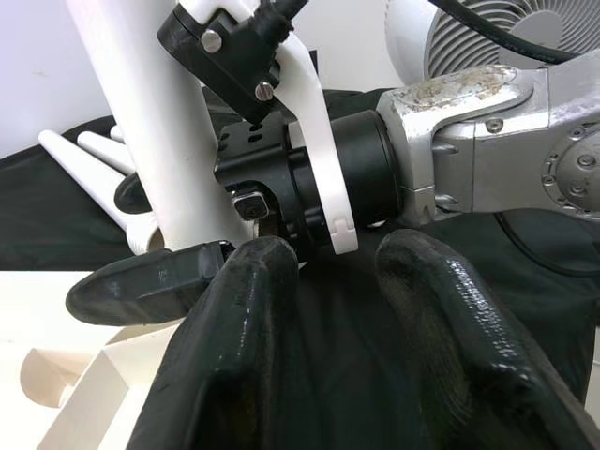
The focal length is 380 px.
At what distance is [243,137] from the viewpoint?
0.506 ft

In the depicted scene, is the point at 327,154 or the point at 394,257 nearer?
the point at 394,257

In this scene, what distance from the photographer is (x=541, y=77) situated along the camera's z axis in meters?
0.141

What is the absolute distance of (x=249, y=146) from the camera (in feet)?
0.484

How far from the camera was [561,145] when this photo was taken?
0.446 ft

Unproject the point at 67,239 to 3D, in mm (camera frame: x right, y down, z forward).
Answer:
(-197, 12, 322)

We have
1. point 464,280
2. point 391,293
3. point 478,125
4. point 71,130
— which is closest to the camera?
point 464,280

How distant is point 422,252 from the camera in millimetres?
80

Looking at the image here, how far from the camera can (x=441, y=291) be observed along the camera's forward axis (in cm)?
6.8

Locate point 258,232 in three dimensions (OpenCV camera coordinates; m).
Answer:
(-0.018, 0.003, 0.162)

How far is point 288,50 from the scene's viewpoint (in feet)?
0.400

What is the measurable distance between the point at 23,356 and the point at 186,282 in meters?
0.133

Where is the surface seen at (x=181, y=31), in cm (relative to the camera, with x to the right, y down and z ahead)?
(-3.6, -5.8, 11.4)

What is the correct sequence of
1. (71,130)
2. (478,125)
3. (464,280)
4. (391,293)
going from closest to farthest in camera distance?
(464,280) < (391,293) < (478,125) < (71,130)

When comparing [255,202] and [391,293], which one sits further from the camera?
[255,202]

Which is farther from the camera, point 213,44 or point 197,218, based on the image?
point 197,218

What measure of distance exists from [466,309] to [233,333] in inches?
1.49

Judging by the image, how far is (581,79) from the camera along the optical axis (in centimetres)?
13.4

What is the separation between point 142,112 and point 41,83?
505mm

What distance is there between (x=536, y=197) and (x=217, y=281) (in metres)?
0.133

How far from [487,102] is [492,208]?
0.138ft

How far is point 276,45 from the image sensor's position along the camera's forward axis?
0.113m
